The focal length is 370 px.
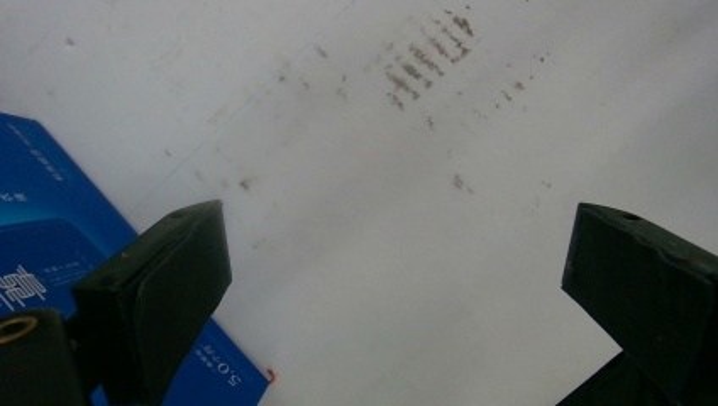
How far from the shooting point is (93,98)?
25.1 cm

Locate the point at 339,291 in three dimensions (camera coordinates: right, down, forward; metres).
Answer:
(-0.014, 0.061, 0.253)

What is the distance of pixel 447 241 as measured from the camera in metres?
0.249

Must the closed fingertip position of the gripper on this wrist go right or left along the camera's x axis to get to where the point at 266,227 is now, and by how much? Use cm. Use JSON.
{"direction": "left", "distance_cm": 7.3}

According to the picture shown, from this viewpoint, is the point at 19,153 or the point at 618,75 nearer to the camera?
the point at 19,153

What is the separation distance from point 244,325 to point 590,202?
0.823 feet

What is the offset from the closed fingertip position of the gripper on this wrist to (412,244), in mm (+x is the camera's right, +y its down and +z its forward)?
(26, 20, 137)

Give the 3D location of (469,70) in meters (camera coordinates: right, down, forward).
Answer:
(0.073, -0.089, 0.243)

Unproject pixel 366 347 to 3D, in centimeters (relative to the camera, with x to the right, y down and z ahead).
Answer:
(0.5, 10.0, 25.4)

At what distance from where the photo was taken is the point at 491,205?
0.248 meters

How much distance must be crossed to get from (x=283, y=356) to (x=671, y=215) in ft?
0.922

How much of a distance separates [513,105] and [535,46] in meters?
0.041

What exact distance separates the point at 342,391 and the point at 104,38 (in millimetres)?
295

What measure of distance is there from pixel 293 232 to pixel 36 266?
5.29 inches

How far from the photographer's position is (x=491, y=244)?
24.9 centimetres

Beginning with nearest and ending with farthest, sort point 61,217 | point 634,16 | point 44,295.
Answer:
point 44,295 < point 61,217 < point 634,16

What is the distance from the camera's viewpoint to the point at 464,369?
25.4 centimetres

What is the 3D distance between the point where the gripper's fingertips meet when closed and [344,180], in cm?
13.9

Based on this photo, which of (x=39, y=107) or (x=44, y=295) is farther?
(x=39, y=107)

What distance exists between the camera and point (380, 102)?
24.6 cm

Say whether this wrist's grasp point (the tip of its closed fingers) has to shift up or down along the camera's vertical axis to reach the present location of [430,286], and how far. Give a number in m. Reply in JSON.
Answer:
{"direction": "down", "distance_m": 0.050}

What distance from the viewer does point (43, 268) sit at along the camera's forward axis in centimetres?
17.5

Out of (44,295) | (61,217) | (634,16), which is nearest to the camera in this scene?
(44,295)

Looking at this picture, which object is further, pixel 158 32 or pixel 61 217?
pixel 158 32

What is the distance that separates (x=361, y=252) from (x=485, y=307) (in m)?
0.092

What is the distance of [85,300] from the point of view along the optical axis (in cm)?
5.7

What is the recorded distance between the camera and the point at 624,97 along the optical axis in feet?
0.794
